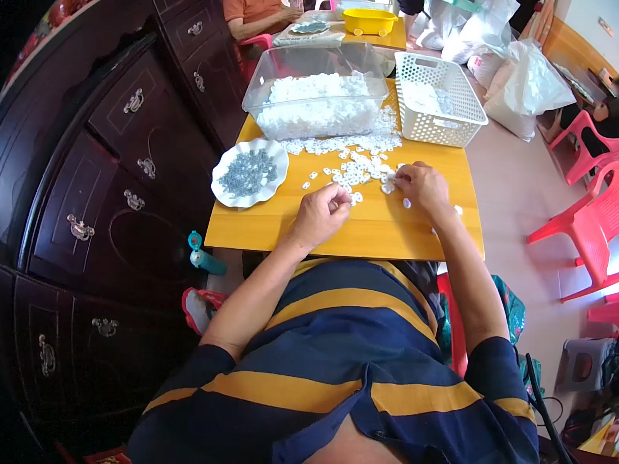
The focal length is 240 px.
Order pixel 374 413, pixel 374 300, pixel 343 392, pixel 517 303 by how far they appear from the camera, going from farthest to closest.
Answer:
pixel 517 303 → pixel 374 300 → pixel 343 392 → pixel 374 413

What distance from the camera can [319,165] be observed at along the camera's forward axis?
52.0 cm

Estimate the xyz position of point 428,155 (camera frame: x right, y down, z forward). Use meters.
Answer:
(0.273, -0.181, 0.489)

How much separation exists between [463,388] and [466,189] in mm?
431

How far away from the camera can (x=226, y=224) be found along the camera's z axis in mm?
498

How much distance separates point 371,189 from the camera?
1.566 feet

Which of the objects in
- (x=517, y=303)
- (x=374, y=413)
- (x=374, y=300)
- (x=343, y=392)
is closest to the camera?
(x=374, y=413)

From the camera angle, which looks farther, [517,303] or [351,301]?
[517,303]

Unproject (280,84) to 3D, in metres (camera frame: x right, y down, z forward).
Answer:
(-0.097, -0.420, 0.587)

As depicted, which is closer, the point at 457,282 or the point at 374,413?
the point at 374,413

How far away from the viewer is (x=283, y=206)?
1.611ft

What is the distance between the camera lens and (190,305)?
74.7cm

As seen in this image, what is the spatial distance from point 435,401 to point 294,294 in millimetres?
294

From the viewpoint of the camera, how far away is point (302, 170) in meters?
0.521

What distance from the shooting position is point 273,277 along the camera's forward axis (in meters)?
0.373

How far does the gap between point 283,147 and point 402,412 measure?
1.788 feet

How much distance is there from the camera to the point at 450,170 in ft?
1.535

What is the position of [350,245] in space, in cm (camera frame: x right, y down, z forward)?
(7.8, 2.7, 44.9)

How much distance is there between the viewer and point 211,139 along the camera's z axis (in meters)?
0.874

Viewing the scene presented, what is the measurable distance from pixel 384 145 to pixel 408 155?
0.062 meters

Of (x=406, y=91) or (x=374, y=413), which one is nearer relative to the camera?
(x=374, y=413)

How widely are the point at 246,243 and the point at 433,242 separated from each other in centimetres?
37.4

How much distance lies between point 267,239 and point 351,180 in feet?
0.692
